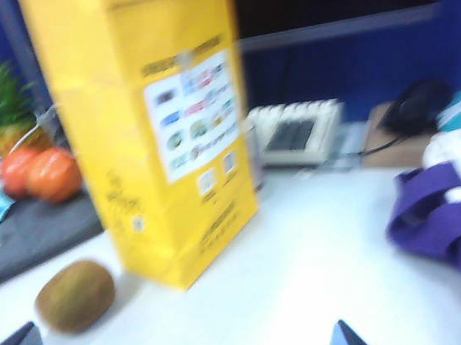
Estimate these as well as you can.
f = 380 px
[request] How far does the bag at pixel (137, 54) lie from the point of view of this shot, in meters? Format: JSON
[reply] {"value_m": 0.284}
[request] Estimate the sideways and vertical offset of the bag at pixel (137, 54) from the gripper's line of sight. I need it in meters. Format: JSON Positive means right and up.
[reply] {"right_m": -0.058, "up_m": 0.013}
